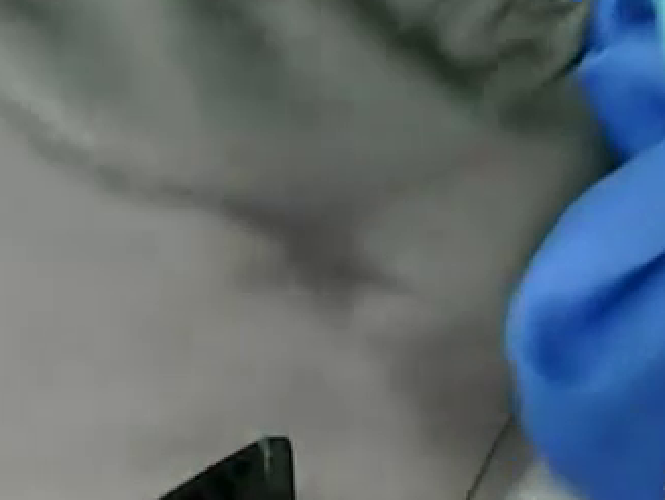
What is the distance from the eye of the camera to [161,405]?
0.170 metres

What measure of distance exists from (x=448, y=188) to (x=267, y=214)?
0.030 m

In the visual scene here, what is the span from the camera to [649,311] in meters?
0.161

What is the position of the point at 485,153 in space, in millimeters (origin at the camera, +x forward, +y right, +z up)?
(153, 25, 16)

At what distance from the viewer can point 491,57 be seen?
0.495 ft

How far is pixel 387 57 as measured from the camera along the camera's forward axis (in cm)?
14.7

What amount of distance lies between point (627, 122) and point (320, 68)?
52 mm

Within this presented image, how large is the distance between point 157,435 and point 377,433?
0.136ft

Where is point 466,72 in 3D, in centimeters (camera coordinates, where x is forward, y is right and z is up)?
(15.0, 2.1, 2.8)

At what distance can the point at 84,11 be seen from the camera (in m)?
0.143

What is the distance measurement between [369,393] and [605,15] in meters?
0.075

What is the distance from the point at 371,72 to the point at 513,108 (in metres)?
0.025

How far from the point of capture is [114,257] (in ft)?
0.521

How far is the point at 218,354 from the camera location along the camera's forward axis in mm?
166

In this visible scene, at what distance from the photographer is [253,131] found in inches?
5.91

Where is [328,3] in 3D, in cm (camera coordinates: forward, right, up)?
(14.4, -0.1, 3.7)

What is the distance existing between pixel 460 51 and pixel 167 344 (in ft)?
0.234

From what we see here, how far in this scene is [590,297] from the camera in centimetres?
16.0
